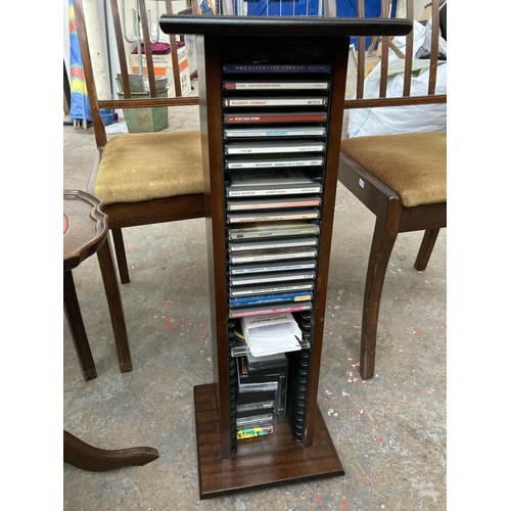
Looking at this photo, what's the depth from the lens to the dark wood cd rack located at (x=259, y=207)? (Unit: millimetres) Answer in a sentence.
The depth of the dark wood cd rack located at (x=259, y=207) is 1063 millimetres.
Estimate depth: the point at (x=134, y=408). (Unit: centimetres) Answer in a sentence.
The point at (x=134, y=408) has a depth from the camera of 146.7 centimetres.
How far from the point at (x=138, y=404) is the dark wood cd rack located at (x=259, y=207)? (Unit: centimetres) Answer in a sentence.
A straight line from the dark wood cd rack located at (x=259, y=207) to the point at (x=138, y=404) would be 65.0 centimetres long.
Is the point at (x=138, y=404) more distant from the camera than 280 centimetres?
no
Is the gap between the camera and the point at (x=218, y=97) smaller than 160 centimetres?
yes
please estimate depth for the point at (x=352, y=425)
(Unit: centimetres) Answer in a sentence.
The range from the camera to the point at (x=352, y=425) is 143.0 centimetres.
